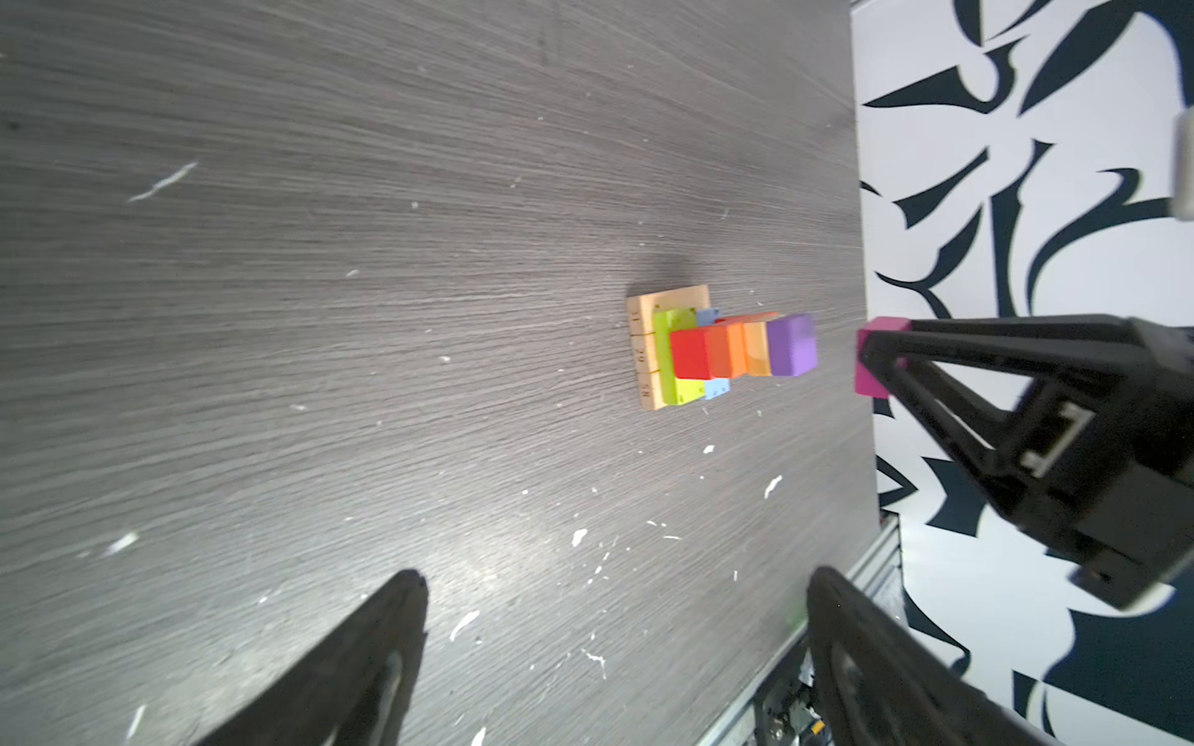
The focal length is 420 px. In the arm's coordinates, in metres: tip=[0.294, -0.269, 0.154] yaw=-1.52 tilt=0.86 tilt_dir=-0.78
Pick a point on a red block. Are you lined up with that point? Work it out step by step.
Red block: at (690, 340)
Spot straight below the gripper: (419, 488)
Gap right in the image ≈ 0.145 m
Gap up in the image ≈ 0.071 m
Image right, in the arm's axes = (cos(yaw), sin(yaw)) = (cos(-1.52), sin(-1.52)) = (0.051, -0.999)
Image up, in the arm's axes = (-sin(yaw), cos(yaw)) = (0.999, 0.051)
Move = gap right * image right + gap up * image up = 0.145 * (0.051, -0.999) + 0.071 * (0.999, 0.051) = (0.078, -0.141) m
Goal = tip + move = (0.294, -0.269) + (0.078, -0.141) = (0.372, -0.410) m
Length of the move = sqrt(0.078^2 + (-0.141)^2) = 0.161 m
Lined up (within 0.02 m)? 0.161 >= 0.02, so no
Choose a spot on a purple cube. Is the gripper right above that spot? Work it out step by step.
Purple cube: at (790, 332)
Spot straight below the gripper: (419, 488)
Gap right in the image ≈ 0.158 m
Gap up in the image ≈ 0.071 m
Image right, in the arm's axes = (cos(yaw), sin(yaw)) = (cos(-1.52), sin(-1.52)) = (0.051, -0.999)
Image up, in the arm's axes = (-sin(yaw), cos(yaw)) = (0.999, 0.051)
Move = gap right * image right + gap up * image up = 0.158 * (0.051, -0.999) + 0.071 * (0.999, 0.051) = (0.079, -0.154) m
Goal = tip + move = (0.294, -0.269) + (0.079, -0.154) = (0.373, -0.423) m
Length of the move = sqrt(0.079^2 + (-0.154)^2) = 0.173 m
Lined up (within 0.02 m)? 0.173 >= 0.02, so no
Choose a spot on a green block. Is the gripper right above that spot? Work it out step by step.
Green block: at (681, 390)
Spot straight below the gripper: (419, 488)
Gap right in the image ≈ 0.157 m
Gap up in the image ≈ 0.042 m
Image right, in the arm's axes = (cos(yaw), sin(yaw)) = (cos(-1.52), sin(-1.52)) = (0.051, -0.999)
Image up, in the arm's axes = (-sin(yaw), cos(yaw)) = (0.999, 0.051)
Move = gap right * image right + gap up * image up = 0.157 * (0.051, -0.999) + 0.042 * (0.999, 0.051) = (0.050, -0.155) m
Goal = tip + move = (0.294, -0.269) + (0.050, -0.155) = (0.344, -0.424) m
Length of the move = sqrt(0.050^2 + (-0.155)^2) = 0.163 m
Lined up (within 0.02 m)? 0.163 >= 0.02, so no
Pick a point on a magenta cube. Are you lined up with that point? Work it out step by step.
Magenta cube: at (868, 386)
Spot straight below the gripper: (419, 488)
Gap right in the image ≈ 0.157 m
Gap up in the image ≈ 0.043 m
Image right, in the arm's axes = (cos(yaw), sin(yaw)) = (cos(-1.52), sin(-1.52)) = (0.051, -0.999)
Image up, in the arm's axes = (-sin(yaw), cos(yaw)) = (0.999, 0.051)
Move = gap right * image right + gap up * image up = 0.157 * (0.051, -0.999) + 0.043 * (0.999, 0.051) = (0.051, -0.155) m
Goal = tip + move = (0.294, -0.269) + (0.051, -0.155) = (0.345, -0.424) m
Length of the move = sqrt(0.051^2 + (-0.155)^2) = 0.163 m
Lined up (within 0.02 m)? 0.163 >= 0.02, so no
